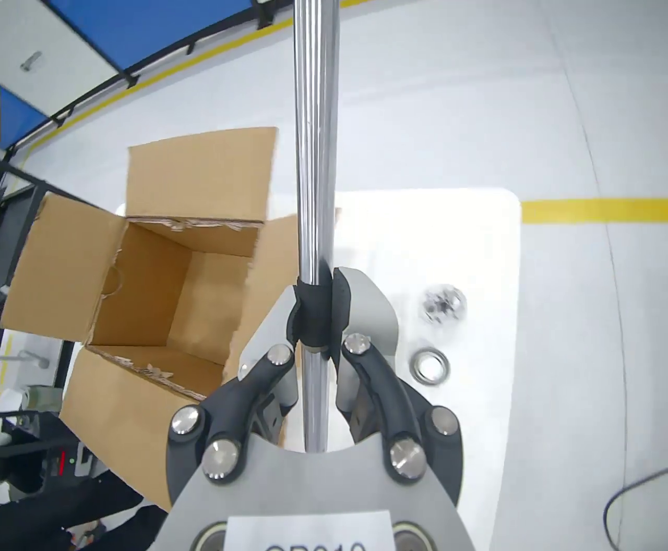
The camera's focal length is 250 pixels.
What is the depth value of the surface at (529, 203)? Answer in a sentence.
The depth of the surface at (529, 203) is 886 mm.

checking depth order, the surface at (118, 238) or the surface at (558, 295) nearer the camera? Answer in a sentence.
Comparing the surface at (118, 238) with the surface at (558, 295), the nearer to the camera is the surface at (118, 238).

Can you tell me whether the surface at (498, 228) or the surface at (318, 343) is closer to the camera? Answer in a sentence.
Of the surface at (318, 343) and the surface at (498, 228), the one nearer the lens is the surface at (318, 343).

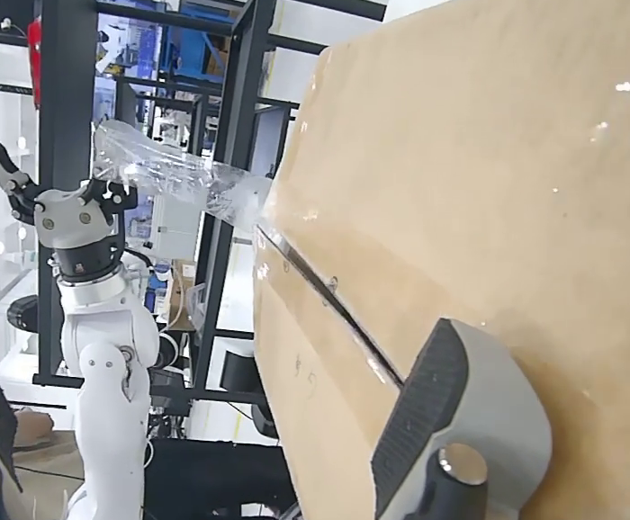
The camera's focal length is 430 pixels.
What is the depth value of the surface at (512, 237)? Answer in a sentence.
The depth of the surface at (512, 237) is 109 mm.

checking depth order, the surface at (101, 239) or the surface at (597, 12) nearer the camera? Answer in a sentence.
Comparing the surface at (101, 239) with the surface at (597, 12), the nearer to the camera is the surface at (597, 12).

Can you tell me whether the surface at (623, 438) or the surface at (102, 398) is closer to the camera? Answer in a sentence.
Of the surface at (102, 398) and the surface at (623, 438), the one nearer the lens is the surface at (623, 438).

